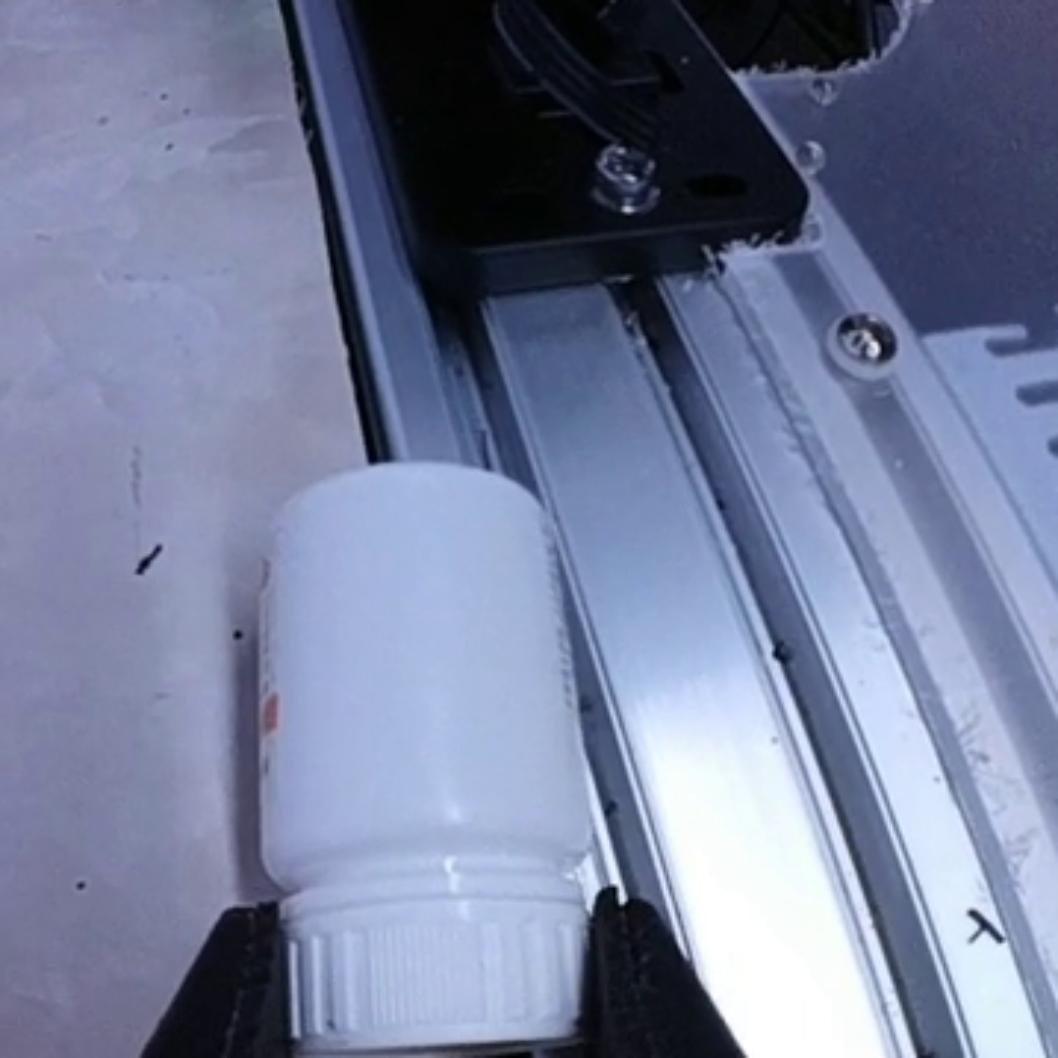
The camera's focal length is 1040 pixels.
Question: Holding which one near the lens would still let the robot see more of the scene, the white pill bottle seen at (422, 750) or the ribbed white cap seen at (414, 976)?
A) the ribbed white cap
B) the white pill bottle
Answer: A

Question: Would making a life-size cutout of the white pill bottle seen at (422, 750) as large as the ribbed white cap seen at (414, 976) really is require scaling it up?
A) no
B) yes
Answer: A

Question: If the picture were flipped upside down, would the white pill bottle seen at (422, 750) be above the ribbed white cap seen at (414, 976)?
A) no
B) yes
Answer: A

